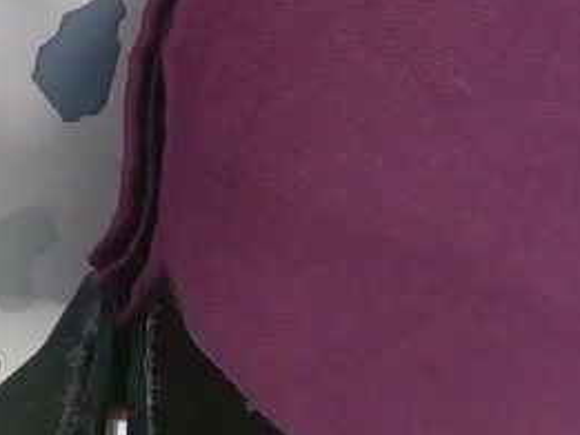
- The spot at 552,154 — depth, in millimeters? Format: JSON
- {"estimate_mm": 152}
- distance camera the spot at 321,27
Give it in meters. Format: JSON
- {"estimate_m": 0.131}
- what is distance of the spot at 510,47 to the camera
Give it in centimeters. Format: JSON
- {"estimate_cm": 14.0}
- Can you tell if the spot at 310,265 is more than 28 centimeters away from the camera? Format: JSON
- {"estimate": false}
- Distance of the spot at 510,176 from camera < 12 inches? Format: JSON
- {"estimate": true}
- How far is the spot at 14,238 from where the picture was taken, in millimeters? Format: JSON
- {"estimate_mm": 140}
